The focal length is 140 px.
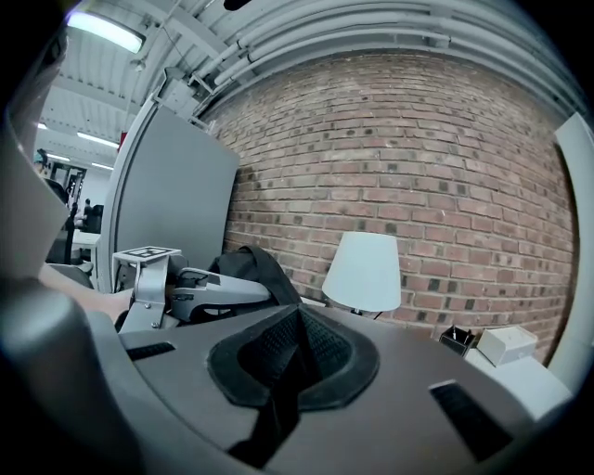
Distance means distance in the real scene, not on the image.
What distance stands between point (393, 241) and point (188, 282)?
0.407 metres

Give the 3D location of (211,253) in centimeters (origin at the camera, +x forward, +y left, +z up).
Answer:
(65.4, 44.8, -9.6)

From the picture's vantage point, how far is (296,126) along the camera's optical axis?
65.6 centimetres

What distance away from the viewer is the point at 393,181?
0.444m

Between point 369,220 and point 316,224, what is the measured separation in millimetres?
205

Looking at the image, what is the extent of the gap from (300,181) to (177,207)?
0.548 metres

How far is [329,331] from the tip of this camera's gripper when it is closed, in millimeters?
44

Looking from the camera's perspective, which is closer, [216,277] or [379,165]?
[216,277]

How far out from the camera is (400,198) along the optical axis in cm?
43.1

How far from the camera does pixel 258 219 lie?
703 millimetres

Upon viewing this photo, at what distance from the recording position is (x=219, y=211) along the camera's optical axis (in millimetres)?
674

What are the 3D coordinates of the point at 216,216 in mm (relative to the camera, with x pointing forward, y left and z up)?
(664, 421, 96)

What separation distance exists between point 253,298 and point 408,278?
0.504 m

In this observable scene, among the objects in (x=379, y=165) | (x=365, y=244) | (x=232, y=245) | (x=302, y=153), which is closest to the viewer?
(x=365, y=244)

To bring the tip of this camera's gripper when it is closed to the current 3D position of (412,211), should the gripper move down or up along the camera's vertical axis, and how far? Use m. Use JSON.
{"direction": "up", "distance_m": 0.135}

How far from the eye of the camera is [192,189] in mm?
524

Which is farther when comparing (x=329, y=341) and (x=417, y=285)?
(x=417, y=285)

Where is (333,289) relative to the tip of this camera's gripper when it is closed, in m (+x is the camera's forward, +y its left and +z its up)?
(0.215, -0.093, -0.080)

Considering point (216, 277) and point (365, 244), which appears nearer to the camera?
point (216, 277)

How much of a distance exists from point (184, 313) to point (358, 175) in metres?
0.617

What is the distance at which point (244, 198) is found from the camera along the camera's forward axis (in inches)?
30.22

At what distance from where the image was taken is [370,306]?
264mm

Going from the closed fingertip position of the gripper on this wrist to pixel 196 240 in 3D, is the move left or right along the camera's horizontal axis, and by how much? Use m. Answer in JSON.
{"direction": "left", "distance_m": 0.469}

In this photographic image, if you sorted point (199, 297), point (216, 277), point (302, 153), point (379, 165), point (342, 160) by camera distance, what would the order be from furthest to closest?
point (302, 153) → point (342, 160) → point (379, 165) → point (216, 277) → point (199, 297)

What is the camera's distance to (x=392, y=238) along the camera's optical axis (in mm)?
308

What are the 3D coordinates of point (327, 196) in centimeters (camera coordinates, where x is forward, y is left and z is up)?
(55.4, -11.9, 15.9)

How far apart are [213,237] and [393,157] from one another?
0.895m
